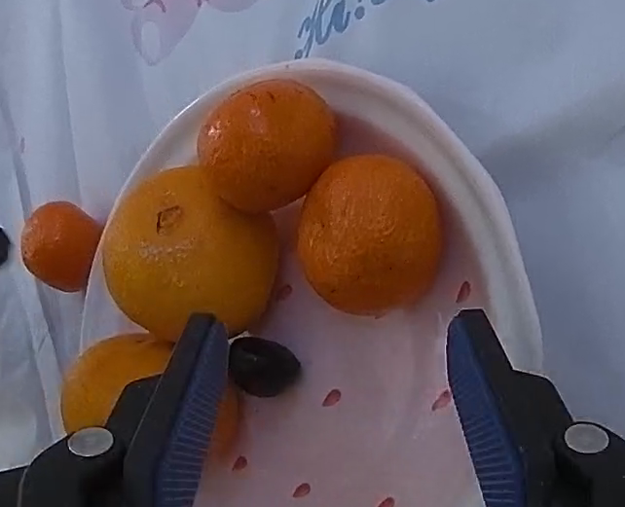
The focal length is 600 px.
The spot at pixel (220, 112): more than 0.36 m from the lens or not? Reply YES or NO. NO.
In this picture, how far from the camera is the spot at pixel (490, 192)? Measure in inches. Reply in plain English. Looking through the camera, the spot at pixel (490, 192) is about 5.6 in away.
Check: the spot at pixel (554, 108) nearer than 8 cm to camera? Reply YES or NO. NO.
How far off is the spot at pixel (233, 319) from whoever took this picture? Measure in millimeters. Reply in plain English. The camera sees the spot at pixel (233, 319) at a depth of 195 mm.
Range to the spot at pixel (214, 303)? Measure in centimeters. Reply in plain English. The spot at pixel (214, 303) lies at roughly 18.9 cm from the camera.
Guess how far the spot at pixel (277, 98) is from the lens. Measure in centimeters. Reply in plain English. The z-distance from the camera to the spot at pixel (277, 98) is 17.1 cm.
